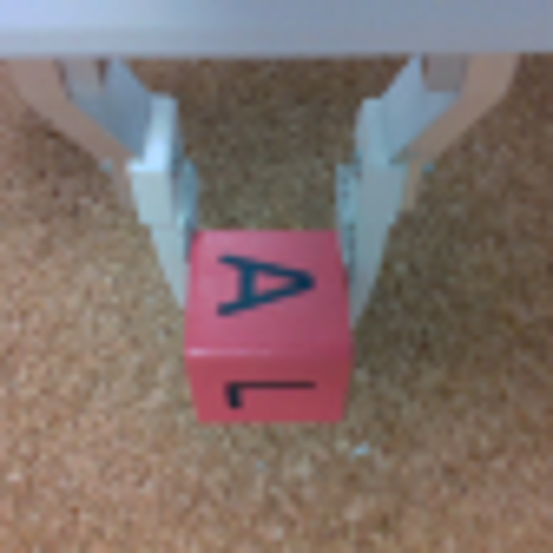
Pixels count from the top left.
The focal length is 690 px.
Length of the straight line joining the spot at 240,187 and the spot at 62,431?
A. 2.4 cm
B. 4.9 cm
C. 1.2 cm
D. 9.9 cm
D

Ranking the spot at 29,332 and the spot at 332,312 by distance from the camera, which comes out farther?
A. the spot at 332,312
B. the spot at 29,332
B

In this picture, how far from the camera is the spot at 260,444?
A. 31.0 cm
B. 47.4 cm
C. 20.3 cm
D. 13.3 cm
C

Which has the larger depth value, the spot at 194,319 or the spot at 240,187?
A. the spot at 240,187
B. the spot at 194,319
A

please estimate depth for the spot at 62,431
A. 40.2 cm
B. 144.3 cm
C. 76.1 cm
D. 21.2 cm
D

